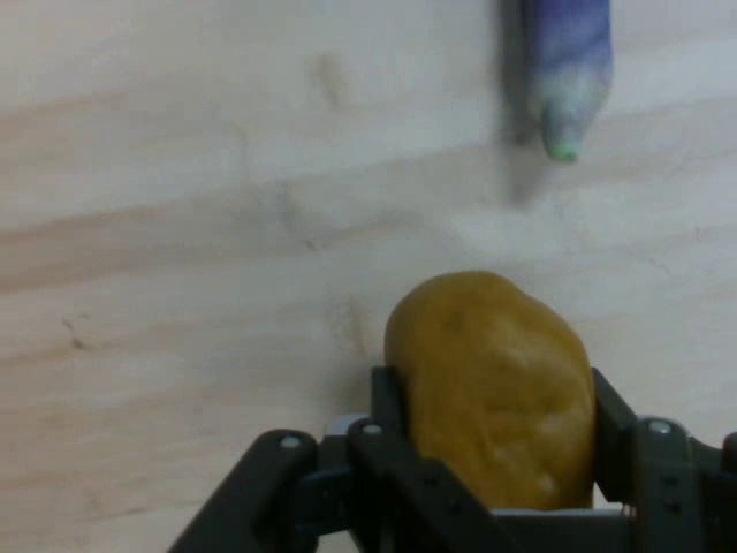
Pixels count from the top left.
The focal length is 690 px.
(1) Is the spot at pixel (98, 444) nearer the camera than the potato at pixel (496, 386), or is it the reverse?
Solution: That would be the potato at pixel (496, 386).
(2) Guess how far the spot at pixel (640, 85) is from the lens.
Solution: About 26 cm.
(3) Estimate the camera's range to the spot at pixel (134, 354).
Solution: I'd estimate 26 cm.
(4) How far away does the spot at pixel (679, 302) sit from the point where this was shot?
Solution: It's roughly 25 cm from the lens.
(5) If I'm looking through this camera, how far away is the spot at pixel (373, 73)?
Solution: It's about 27 cm away.
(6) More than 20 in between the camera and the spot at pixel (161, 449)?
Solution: No.
